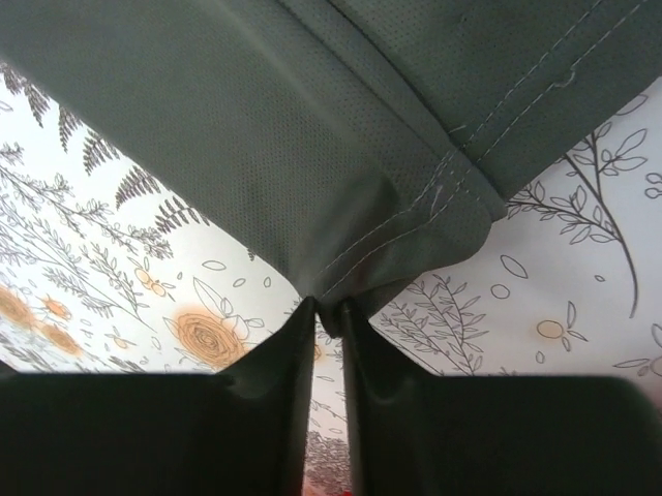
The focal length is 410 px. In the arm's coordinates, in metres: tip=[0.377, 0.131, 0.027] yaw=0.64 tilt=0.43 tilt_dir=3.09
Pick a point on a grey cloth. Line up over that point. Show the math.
Grey cloth: at (357, 136)
Where the gripper would land: (327, 304)
Error right in the image ≈ 0.009 m
Error up in the image ≈ 0.062 m
Image right, in the arm's axes = (cos(yaw), sin(yaw)) = (cos(0.64), sin(0.64)) = (0.802, 0.597)
Image up, in the arm's axes = (-sin(yaw), cos(yaw)) = (-0.597, 0.802)
Move = error right * image right + error up * image up = 0.009 * (0.802, 0.597) + 0.062 * (-0.597, 0.802) = (-0.030, 0.055) m
Target = tip + move = (0.377, 0.131) + (-0.030, 0.055) = (0.347, 0.186) m
Distance to move = sqrt((-0.030)^2 + 0.055^2) = 0.063 m
Lined up before the move (within 0.02 m)? 0.063 >= 0.02, so no
